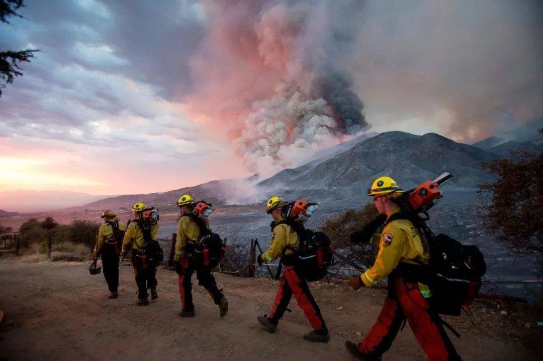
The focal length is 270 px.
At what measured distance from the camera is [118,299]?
6078 millimetres

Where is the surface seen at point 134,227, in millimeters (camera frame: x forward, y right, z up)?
(5719, -2860, -980)

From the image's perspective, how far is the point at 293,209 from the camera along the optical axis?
13.2 ft

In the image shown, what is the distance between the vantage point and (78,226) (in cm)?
1981

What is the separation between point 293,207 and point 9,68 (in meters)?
5.16

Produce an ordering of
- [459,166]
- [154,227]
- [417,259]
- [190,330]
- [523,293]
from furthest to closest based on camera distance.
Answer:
[459,166]
[523,293]
[154,227]
[190,330]
[417,259]

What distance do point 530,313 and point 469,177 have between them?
74969 millimetres

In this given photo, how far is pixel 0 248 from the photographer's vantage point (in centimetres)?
1700

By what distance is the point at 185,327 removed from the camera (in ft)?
14.5

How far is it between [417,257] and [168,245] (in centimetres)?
1077

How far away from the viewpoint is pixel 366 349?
3.01 meters

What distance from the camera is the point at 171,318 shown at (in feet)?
15.9

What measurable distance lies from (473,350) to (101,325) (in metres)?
5.62

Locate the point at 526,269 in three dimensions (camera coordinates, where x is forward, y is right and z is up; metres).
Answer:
(18.00, 16.83, -5.90)

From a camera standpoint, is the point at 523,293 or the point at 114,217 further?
the point at 523,293

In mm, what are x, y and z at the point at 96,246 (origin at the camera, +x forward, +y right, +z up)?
(6215, -3990, -1500)

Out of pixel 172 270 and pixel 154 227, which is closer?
pixel 154 227

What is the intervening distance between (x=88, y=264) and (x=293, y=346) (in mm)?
10648

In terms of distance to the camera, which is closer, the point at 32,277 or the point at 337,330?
the point at 337,330

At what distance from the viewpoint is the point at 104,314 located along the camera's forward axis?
5094 mm

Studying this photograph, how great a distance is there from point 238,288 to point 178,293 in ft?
4.92

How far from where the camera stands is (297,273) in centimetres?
385

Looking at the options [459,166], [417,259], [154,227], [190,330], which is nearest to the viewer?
[417,259]
